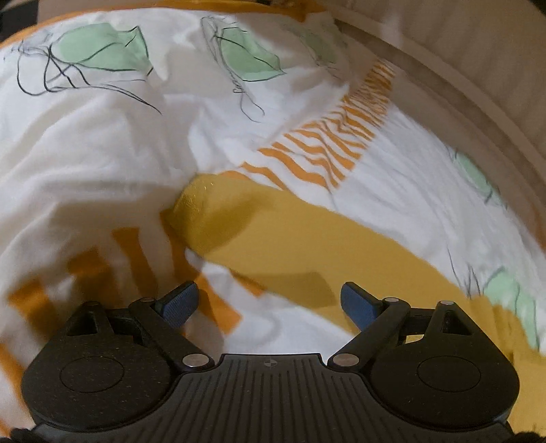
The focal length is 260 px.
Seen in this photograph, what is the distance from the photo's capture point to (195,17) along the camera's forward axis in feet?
0.78

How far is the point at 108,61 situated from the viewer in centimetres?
12.4

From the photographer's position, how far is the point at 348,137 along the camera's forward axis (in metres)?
0.34

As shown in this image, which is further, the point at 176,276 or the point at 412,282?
the point at 412,282

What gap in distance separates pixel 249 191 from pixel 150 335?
0.490ft

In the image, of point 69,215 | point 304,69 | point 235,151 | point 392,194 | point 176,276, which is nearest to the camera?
point 69,215

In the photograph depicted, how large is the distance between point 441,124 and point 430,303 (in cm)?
69.6

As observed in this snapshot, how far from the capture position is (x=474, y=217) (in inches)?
13.69

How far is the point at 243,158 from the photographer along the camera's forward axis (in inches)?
9.10

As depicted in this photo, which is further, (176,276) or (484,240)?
(484,240)

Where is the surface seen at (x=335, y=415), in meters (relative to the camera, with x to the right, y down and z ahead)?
(0.014, 0.039, 0.041)

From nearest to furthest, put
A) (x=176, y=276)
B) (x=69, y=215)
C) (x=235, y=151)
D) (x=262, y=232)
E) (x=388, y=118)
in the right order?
(x=69, y=215) < (x=176, y=276) < (x=262, y=232) < (x=235, y=151) < (x=388, y=118)

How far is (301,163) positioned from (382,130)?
0.25 metres

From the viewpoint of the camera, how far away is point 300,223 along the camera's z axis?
198mm

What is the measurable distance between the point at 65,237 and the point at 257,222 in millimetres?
131

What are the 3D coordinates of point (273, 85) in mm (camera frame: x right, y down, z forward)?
(5, -208, 329)

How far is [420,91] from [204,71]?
755mm

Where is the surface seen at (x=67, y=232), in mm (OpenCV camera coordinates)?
(-77, 2, 74)

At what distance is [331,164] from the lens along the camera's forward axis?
0.888ft

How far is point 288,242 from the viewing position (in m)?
0.18

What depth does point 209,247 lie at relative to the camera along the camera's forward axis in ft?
0.52

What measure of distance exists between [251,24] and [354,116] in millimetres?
246

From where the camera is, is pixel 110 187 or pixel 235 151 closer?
pixel 110 187
